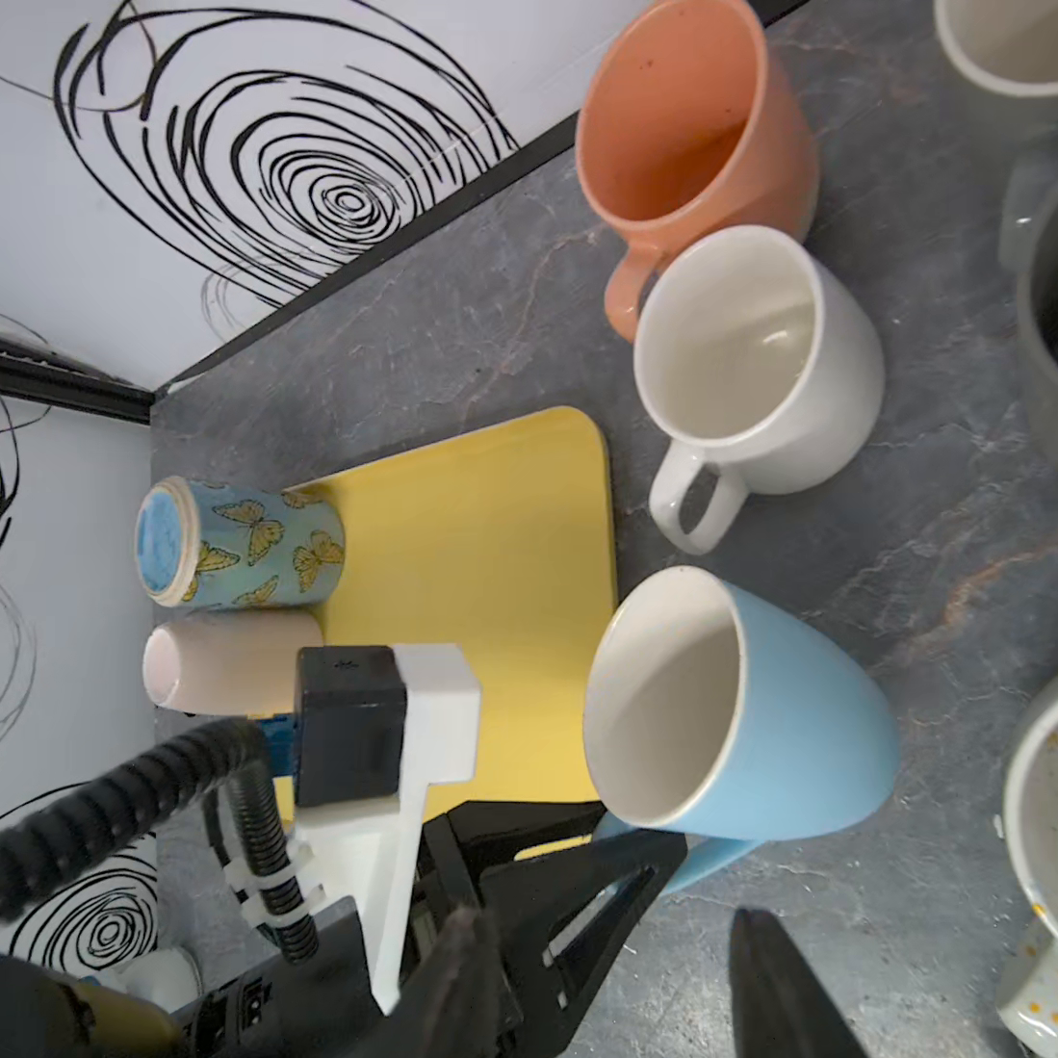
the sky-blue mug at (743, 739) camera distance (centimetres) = 18.1
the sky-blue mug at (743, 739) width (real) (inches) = 4.0
